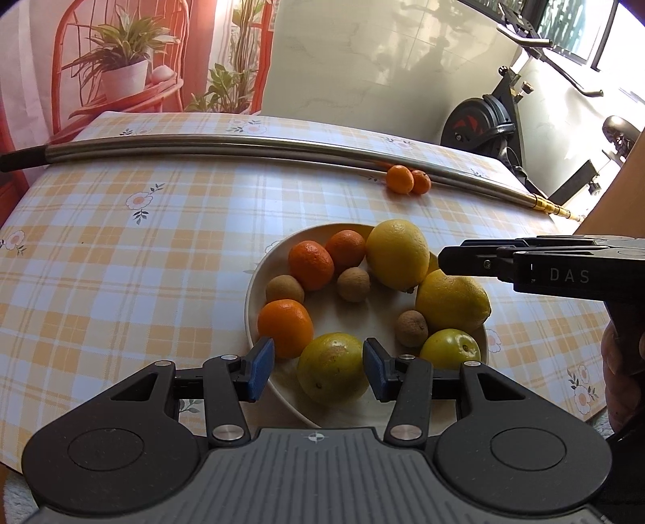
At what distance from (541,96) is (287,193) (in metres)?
1.491

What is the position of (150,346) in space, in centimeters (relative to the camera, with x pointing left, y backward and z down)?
(12.1, -19.2, 5.4)

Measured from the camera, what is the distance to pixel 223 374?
0.087 m

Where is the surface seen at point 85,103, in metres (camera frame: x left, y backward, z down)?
(0.512, -0.436, -0.373)

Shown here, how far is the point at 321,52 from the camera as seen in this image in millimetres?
1121

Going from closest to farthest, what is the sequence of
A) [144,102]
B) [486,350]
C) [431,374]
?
[431,374]
[486,350]
[144,102]

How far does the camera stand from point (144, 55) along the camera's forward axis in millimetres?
499

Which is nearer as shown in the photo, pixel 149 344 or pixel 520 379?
pixel 149 344

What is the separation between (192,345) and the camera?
0.201 metres

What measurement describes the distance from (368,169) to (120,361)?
37.3 centimetres

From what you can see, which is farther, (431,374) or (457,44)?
(457,44)

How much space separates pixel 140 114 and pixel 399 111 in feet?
4.477

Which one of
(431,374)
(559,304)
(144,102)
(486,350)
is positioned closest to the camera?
(431,374)

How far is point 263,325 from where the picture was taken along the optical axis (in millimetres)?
189

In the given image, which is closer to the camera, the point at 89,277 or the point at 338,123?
the point at 89,277

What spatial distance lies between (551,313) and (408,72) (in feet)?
4.683

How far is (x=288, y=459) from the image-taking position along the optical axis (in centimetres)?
5.3

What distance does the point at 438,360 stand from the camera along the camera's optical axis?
7.62 inches

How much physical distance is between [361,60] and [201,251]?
4.563 feet

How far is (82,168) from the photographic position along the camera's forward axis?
30.0 cm

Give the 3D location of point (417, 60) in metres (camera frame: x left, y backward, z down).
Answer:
(-0.505, -1.182, -1.070)

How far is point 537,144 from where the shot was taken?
3.434 ft

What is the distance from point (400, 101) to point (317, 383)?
5.272 feet
